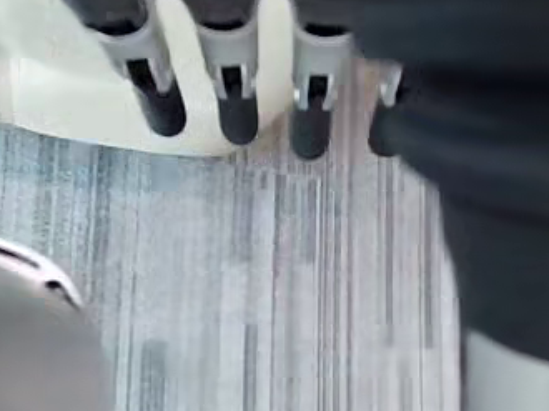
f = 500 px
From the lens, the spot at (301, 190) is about 27.0 inches away.
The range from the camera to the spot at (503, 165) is 3.8 inches.
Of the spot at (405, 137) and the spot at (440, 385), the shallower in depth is the spot at (405, 137).
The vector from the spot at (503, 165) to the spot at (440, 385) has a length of 27.0 inches.
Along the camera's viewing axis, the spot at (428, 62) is 3.9 inches out.
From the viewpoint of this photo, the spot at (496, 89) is 3.7 inches away.
